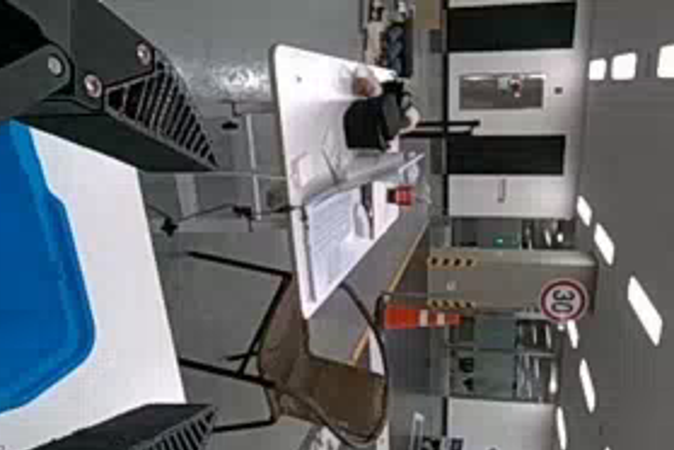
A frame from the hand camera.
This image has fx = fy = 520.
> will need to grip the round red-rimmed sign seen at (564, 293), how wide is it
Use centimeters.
43 cm
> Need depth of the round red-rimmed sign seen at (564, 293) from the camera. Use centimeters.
501 cm
